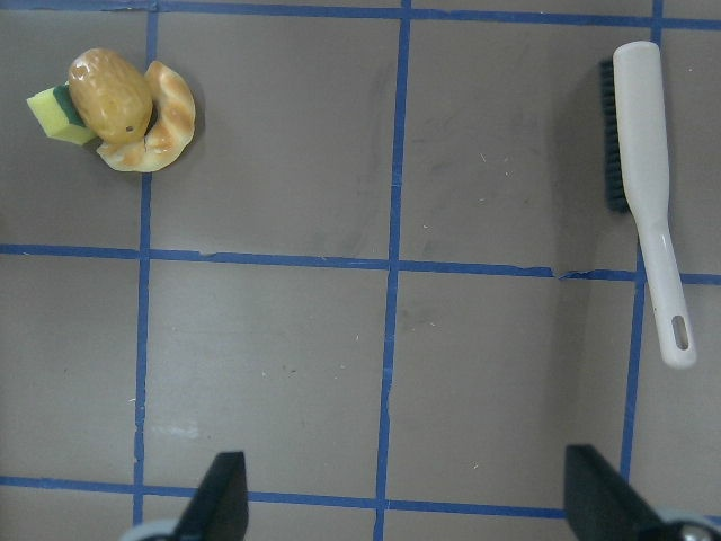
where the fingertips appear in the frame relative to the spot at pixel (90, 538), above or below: above
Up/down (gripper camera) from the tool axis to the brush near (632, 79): up
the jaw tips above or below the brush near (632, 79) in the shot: below
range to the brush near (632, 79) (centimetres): 44.0
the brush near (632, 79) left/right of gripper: right
